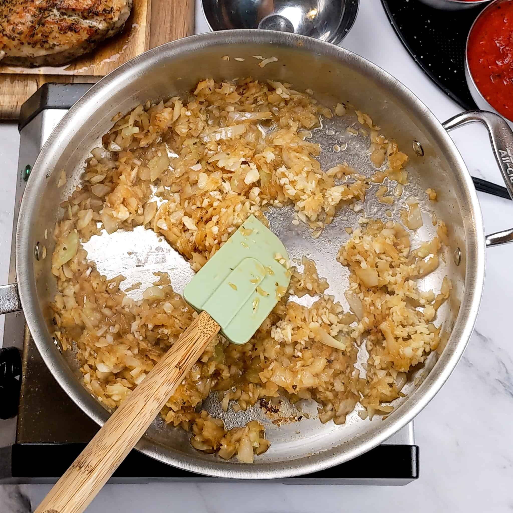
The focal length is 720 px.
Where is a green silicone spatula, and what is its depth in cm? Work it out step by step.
Pixel: (241, 281)
Endpoints: (221, 332), (269, 230)
Size in the image = sqrt((269 - 221)^2 + (332 - 230)^2) = 113 px
Physical size ≈ 7.8 cm
Distance from the camera = focal length * physical size / size in the image = 720 * 7.8 / 113 = 49.7 cm
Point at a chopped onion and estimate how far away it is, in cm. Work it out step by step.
Pixel: (223, 133)
Endpoints: (200, 138), (245, 128)
Size in the image = sqrt((245 - 200)^2 + (138 - 128)^2) = 46 px
Physical size ≈ 3.4 cm
Distance from the camera = focal length * physical size / size in the image = 720 * 3.4 / 46 = 53.2 cm
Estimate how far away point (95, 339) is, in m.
0.50
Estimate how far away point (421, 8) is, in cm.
57.1
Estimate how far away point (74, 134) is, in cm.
48.4
